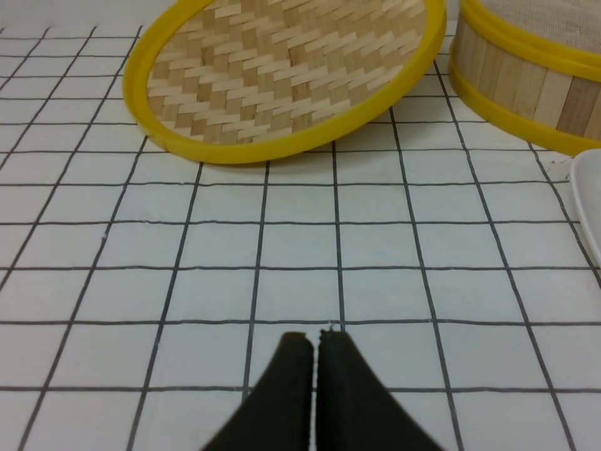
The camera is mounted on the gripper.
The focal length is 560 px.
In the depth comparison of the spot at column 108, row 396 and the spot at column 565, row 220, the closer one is the spot at column 108, row 396.
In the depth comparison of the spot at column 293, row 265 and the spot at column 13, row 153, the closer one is the spot at column 293, row 265.
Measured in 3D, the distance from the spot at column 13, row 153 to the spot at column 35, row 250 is 4.3 inches.
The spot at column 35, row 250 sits 13.3 inches from the camera.
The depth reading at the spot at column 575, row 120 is 15.2 inches.
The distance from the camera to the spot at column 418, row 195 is 14.7 inches.
